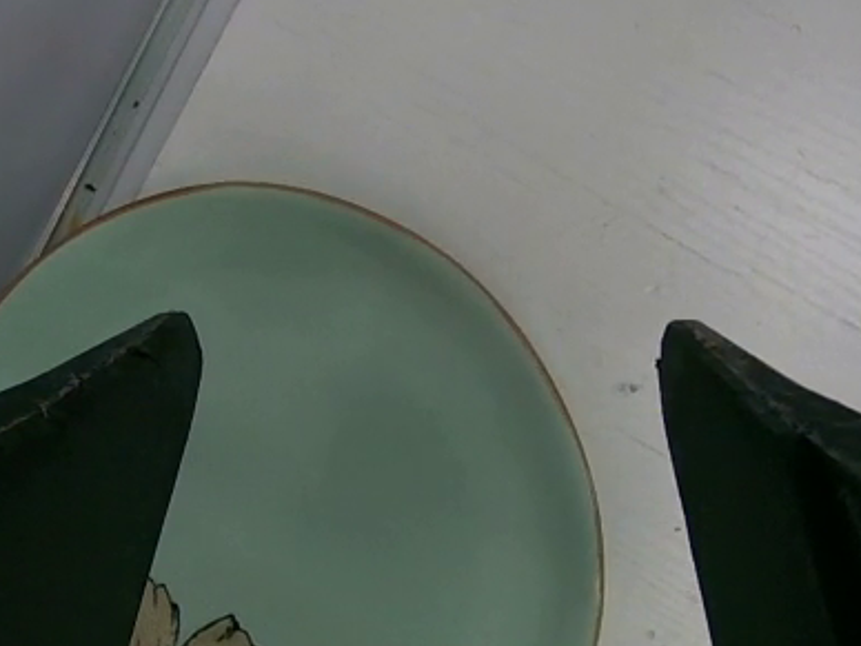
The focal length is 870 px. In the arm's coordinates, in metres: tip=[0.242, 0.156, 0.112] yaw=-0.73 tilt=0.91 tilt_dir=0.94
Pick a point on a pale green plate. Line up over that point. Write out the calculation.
Pale green plate: pixel (387, 507)
Going straight down, the gripper lands at: (482, 304)
Error right in the picture ≈ -0.028 m
Error up in the picture ≈ -0.060 m
Picture right, in the arm's axes = (cos(yaw), sin(yaw)) = (cos(-0.73), sin(-0.73)) = (0.745, -0.667)
Picture up, in the arm's axes = (-sin(yaw), cos(yaw)) = (0.667, 0.745)
Move = error right × picture right + error up × picture up = -0.028 × (0.745, -0.667) + (-0.060) × (0.667, 0.745) = (-0.061, -0.026) m
Target = tip + move = (0.242, 0.156) + (-0.061, -0.026) = (0.181, 0.130) m
Length of the move = √((-0.061)² + (-0.026)²) = 0.066 m
Lined up before the move (within 0.02 m)? 0.066 ≥ 0.02, so no
